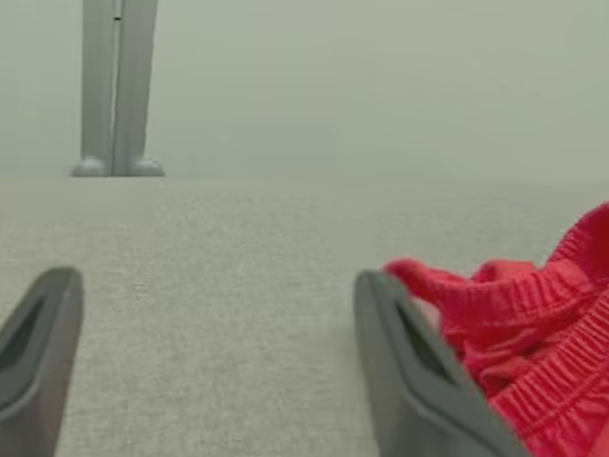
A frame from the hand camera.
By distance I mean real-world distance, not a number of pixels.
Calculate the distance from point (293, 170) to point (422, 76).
About 19.2 centimetres, straight-line.
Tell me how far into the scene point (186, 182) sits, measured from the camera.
It's about 44.4 centimetres away.
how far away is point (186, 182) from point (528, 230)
Around 22.4 centimetres, point to point.
